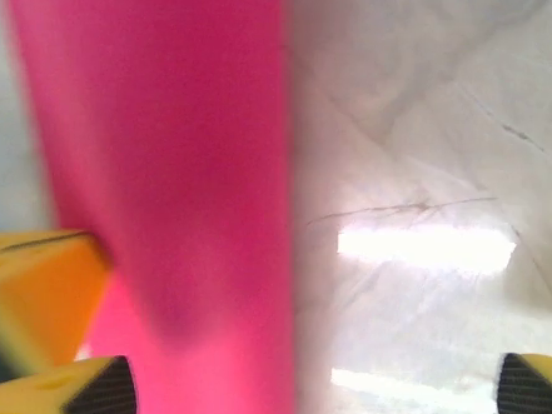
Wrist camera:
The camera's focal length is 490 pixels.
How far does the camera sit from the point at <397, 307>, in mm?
114
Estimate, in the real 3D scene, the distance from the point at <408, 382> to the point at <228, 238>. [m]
0.058
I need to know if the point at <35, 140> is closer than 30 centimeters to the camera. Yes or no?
yes
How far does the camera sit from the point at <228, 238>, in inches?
4.7
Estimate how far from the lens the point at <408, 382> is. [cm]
12.3
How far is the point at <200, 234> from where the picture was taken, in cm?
12.4
